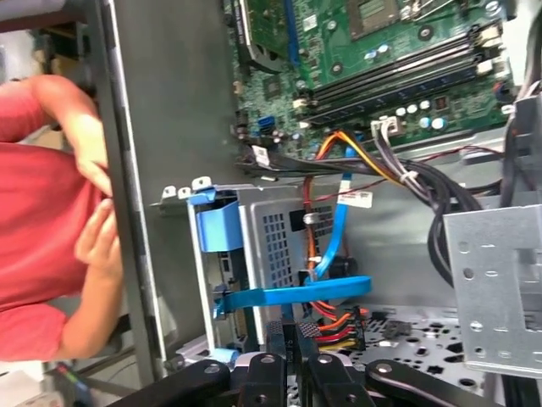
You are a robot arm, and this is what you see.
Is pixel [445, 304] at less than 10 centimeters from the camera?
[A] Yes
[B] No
[B] No
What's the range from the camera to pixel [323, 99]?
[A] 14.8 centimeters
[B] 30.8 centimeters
[B] 30.8 centimeters
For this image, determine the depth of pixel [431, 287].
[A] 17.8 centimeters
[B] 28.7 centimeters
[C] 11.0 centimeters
[B] 28.7 centimeters
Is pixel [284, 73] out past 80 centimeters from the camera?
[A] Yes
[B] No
[B] No
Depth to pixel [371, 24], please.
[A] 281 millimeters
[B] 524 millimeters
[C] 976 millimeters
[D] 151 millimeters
[A] 281 millimeters
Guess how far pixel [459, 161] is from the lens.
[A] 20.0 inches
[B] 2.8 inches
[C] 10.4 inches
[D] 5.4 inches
[C] 10.4 inches
